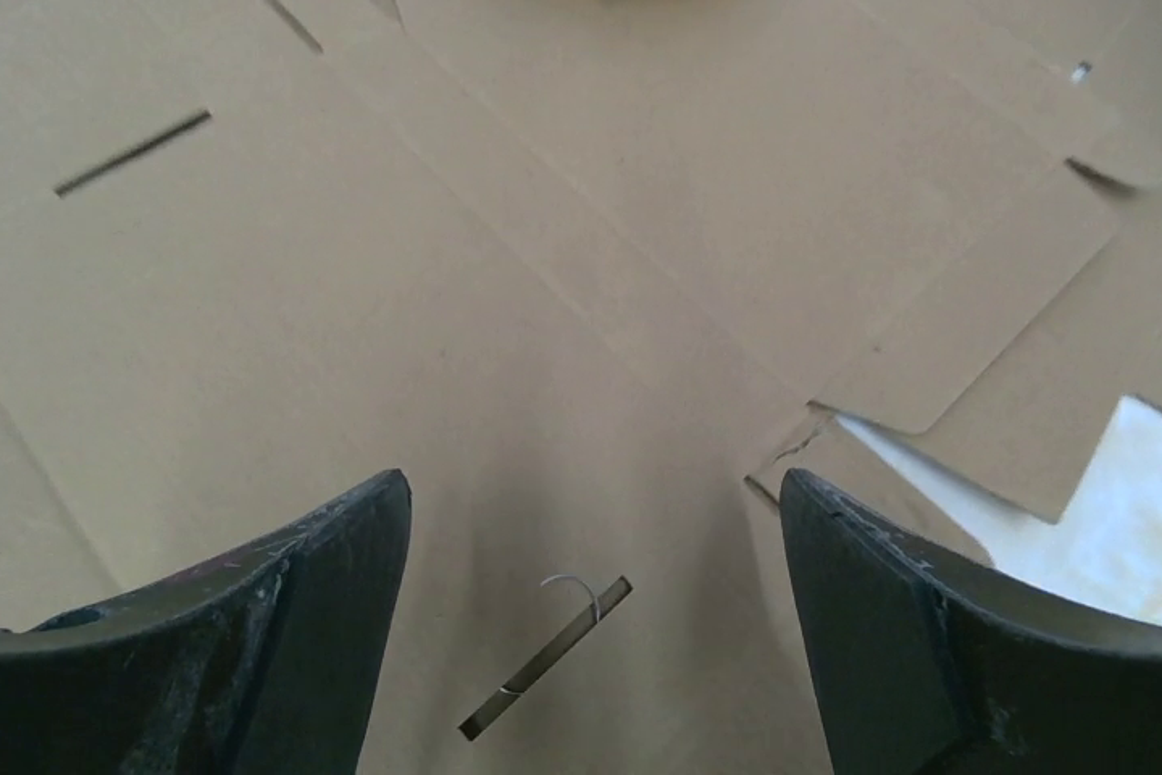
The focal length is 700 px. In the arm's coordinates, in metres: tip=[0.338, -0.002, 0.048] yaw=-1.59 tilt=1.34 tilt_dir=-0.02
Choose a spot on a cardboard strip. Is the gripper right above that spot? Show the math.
Cardboard strip: pixel (593, 614)
Going straight down, the gripper lands at: (595, 526)
Gap right in the picture ≈ 0.000 m
Gap up in the picture ≈ -0.021 m
Picture right, in the arm's axes = (cos(yaw), sin(yaw)) = (cos(-1.59), sin(-1.59)) = (-0.019, -1.000)
Picture up, in the arm's axes = (-sin(yaw), cos(yaw)) = (1.000, -0.019)
Move = gap right * picture right + gap up * picture up = 0.000 * (-0.019, -1.000) + (-0.021) * (1.000, -0.019) = (-0.021, 0.000) m
New position = tip + move = (0.338, -0.002) + (-0.021, 0.000) = (0.317, -0.002) m
Distance to move = sqrt((-0.021)^2 + 0.000^2) = 0.021 m
Lined up (within 0.02 m)? 0.021 >= 0.02, so no
